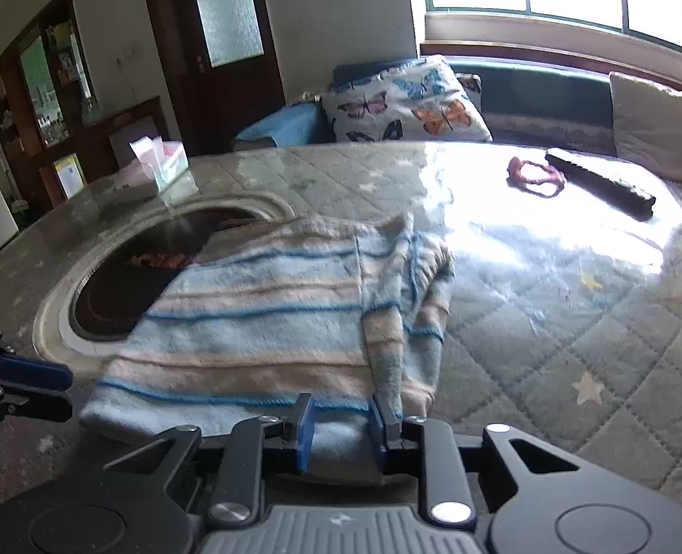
The table at x=567, y=325 to the surface at x=440, y=133, how far? Tell me briefly. -> Just about 1.30 meters.
Need the closer of the surface at x=229, y=129 and the black remote at x=597, y=181 to the camera. Answer in a sentence. -> The black remote at x=597, y=181 is nearer the lens.
Estimate the true distance between the black remote at x=597, y=181 and the tissue box at x=158, y=161. Answer in a sentence. -> They're about 0.63 meters apart.
depth from camera for the table at x=567, y=325
Tell me briefly. -> Approximately 0.21 meters.
